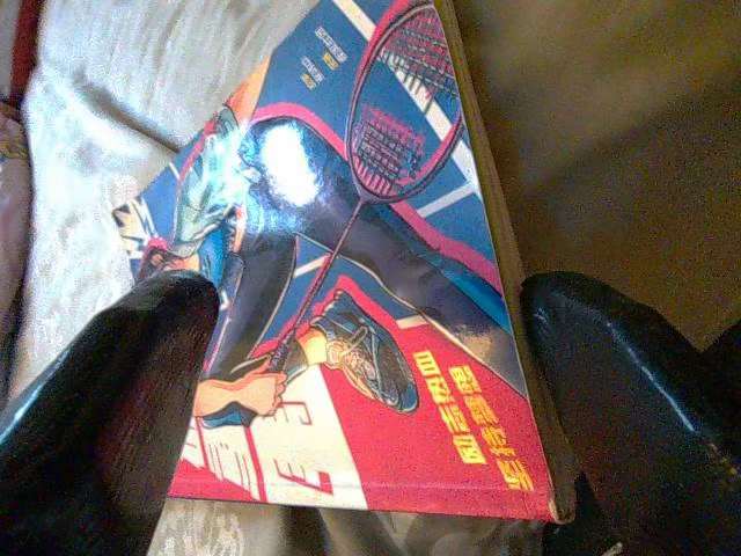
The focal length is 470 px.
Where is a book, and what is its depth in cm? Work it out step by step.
Location: (368, 381)
Opposite edges: (280, 45), (375, 508)
Size in pixels = √((375 − 280)² + (508 − 45)²) = 473 px
Real size ≈ 14.4 cm
Depth = focal length × real size / size in pixels = 470 × 14.4 / 473 = 14.3 cm
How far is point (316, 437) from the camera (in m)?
0.145
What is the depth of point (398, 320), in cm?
12.4
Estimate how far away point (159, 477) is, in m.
0.074
